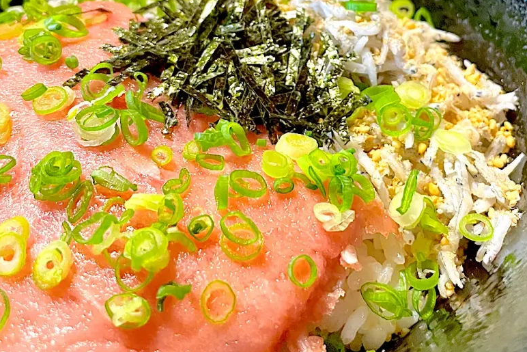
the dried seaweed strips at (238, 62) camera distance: 22.7 centimeters
